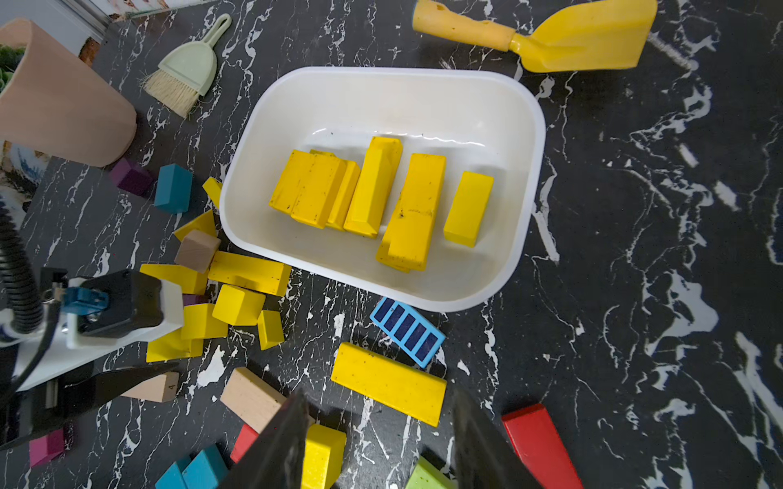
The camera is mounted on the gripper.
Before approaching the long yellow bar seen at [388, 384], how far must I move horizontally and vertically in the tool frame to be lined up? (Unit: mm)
It's 5 mm to the right and 96 mm down in the gripper's frame.
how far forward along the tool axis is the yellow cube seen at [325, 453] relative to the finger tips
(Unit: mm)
Still 55 mm.
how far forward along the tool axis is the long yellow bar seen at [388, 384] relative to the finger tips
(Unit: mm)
Still 85 mm.
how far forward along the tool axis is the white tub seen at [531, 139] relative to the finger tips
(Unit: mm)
Still 132 mm.
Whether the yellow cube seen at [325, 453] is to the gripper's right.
no
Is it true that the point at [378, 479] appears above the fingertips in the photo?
No.
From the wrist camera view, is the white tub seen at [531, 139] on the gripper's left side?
no
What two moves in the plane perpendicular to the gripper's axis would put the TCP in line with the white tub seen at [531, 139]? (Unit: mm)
The sideways and vertical offset from the gripper's axis to the white tub seen at [531, 139] is 99 mm to the right and 67 mm up.
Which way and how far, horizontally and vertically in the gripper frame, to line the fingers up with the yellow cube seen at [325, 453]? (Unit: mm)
The sideways and vertical offset from the gripper's axis to the yellow cube seen at [325, 453] is 41 mm to the left and 128 mm down.
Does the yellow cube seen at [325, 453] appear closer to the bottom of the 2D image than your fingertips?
Yes.
